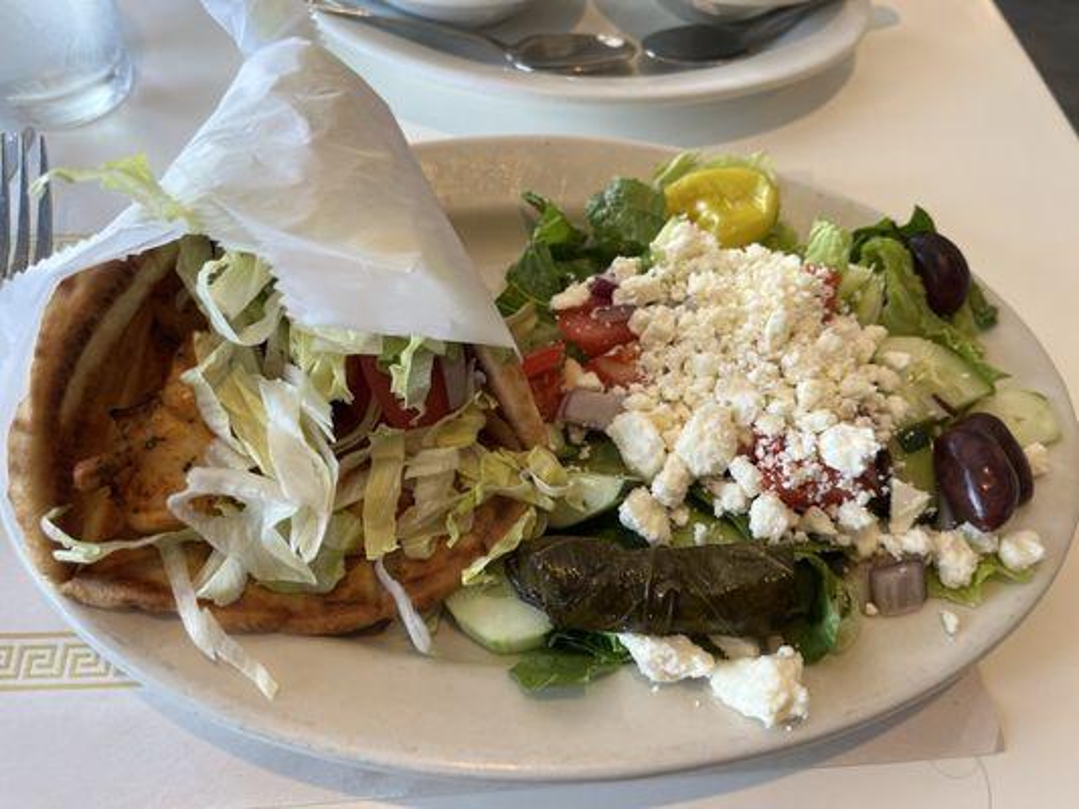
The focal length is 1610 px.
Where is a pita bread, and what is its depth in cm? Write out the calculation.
Position in the image: (126, 371)
Edge pixels: (33, 383), (454, 589)
Apparent size = √((454 - 33)² + (589 - 383)²) = 469 px
Physical size ≈ 12.7 cm
Distance = focal length × physical size / apparent size = 1610 × 12.7 / 469 = 43.6 cm
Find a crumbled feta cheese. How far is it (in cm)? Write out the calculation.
Position in the image: (764, 686)
Edge pixels: (711, 678), (808, 694)
Apparent size = √((808 - 711)² + (694 - 678)²) = 98 px
Physical size ≈ 2.5 cm
Distance = focal length × physical size / apparent size = 1610 × 2.5 / 98 = 41.1 cm
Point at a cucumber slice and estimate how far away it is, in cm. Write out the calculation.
Position in the image: (934, 377)
Edge pixels: (881, 346), (976, 399)
Apparent size = √((976 - 881)² + (399 - 346)²) = 109 px
Physical size ≈ 3.3 cm
Distance = focal length × physical size / apparent size = 1610 × 3.3 / 109 = 48.7 cm
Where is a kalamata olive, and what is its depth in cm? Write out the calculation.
Position in the image: (974, 478)
Edge pixels: (948, 429), (1001, 524)
Apparent size = √((1001 - 948)² + (524 - 429)²) = 109 px
Physical size ≈ 3.0 cm
Distance = focal length × physical size / apparent size = 1610 × 3.0 / 109 = 44.3 cm
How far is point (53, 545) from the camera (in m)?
0.419
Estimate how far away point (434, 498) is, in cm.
45.2
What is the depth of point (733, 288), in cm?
49.5
